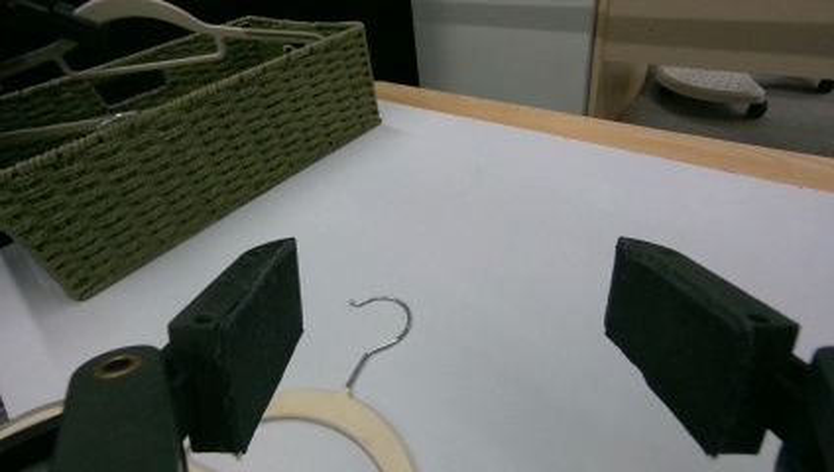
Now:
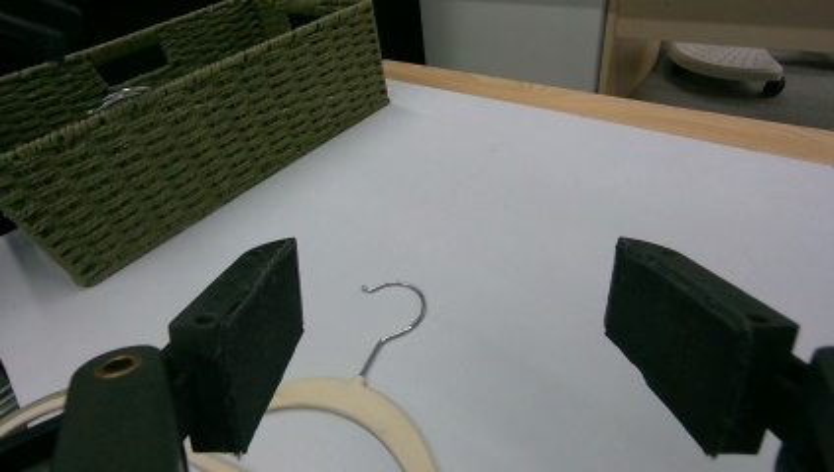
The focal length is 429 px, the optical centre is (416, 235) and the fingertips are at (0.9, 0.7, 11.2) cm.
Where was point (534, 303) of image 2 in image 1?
[519, 315]
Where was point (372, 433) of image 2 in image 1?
[357, 443]
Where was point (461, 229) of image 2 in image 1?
[447, 244]
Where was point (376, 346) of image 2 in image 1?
[362, 358]
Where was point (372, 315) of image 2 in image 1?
[359, 328]
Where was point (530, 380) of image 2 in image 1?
[514, 389]
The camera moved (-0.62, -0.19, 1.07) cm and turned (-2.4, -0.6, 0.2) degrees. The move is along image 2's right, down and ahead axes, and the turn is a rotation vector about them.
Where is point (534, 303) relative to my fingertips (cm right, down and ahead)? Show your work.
Same point in image 1: (519, 315)
Lens distortion: small, but there's too little parallax to triangulate reliably
Depth: about 27.6 cm
Right of the camera = (x - centre x) * depth / focal length = (534 - 416) * 27.6 / 429 = 7.6 cm
Down from the camera = (y - centre y) * depth / focal length = (303 - 235) * 27.6 / 429 = 4.4 cm
Offset = (right, down, depth) - fingertips = (7.6, 4.4, 27.6) - (0.9, 0.7, 11.2) = (6.7, 3.7, 16.4) cm
Is that point where the fingertips would close? no
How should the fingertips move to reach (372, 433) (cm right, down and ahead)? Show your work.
Same point in image 1: (357, 443)
Lens distortion: small
With the camera's turn undone = (357, 443) rotated by (2.4, 0.6, -0.2) degrees = (363, 421)
Disparity in y = 421 - 433 = -12 px
Pixels from centre = 421 - 235 = 186 px
Depth = (focal length * move down - pixels from centre * move ahead) / disparity = (429 * (-0.19) - 186 * 1.07) / (-12) = (-81.51 - 199.02) / (-12) = -280.53 / (-12) = 23.4 cm
Right of the camera = (x - centre x) * depth / focal length = (372 - 416) * 23.4 / 429 = -2.4 cm
Down from the camera = (y - centre y) * depth / focal length = (433 - 235) * 23.4 / 429 = 10.8 cm
Offset = (right, down, depth) - fingertips = (-2.4, 10.8, 23.4) - (0.9, 0.7, 11.2) = (-3.3, 10.1, 12.2) cm
Is that point where the fingertips would close? no
